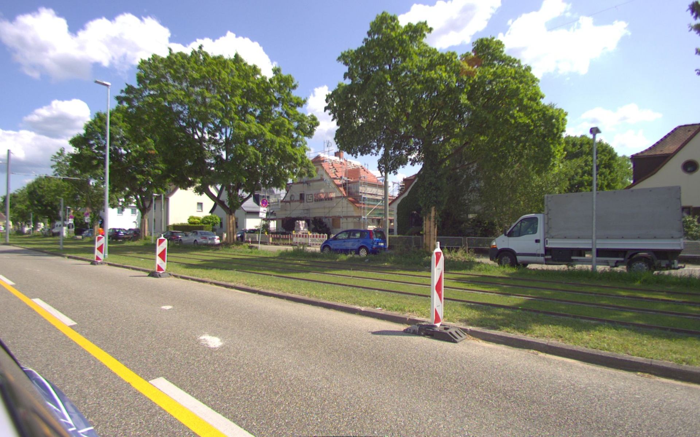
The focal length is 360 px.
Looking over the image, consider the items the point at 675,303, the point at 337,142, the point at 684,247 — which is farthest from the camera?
the point at 337,142

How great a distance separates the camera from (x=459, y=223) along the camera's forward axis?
1009 inches

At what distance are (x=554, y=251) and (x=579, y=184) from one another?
94.6ft

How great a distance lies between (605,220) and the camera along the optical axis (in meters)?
12.1

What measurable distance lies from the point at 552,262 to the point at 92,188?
58.7 meters

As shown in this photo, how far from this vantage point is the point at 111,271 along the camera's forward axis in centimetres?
1328

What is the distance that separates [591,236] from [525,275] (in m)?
2.77

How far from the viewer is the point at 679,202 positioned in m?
10.9

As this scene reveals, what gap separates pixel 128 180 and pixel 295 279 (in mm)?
33418

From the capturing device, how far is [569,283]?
10.2m

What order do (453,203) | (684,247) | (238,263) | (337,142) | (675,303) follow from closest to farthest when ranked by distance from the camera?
(675,303) < (684,247) < (238,263) < (337,142) < (453,203)

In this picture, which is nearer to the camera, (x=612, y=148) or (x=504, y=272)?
(x=504, y=272)

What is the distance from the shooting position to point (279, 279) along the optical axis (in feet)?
35.8

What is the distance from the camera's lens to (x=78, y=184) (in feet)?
167

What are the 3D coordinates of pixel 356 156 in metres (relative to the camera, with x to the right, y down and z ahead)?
(0.64, -3.20, 19.65)

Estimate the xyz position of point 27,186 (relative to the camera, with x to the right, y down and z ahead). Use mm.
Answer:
(-58471, -5551, 67127)

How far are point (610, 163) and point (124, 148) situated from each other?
162 feet

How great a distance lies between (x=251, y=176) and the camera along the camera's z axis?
2893cm

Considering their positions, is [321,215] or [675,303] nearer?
[675,303]

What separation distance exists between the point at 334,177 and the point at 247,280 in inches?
1207

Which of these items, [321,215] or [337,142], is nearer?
[337,142]

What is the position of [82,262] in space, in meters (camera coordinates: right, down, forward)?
(-12.38, 2.09, 17.19)

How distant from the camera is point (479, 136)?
15693 millimetres
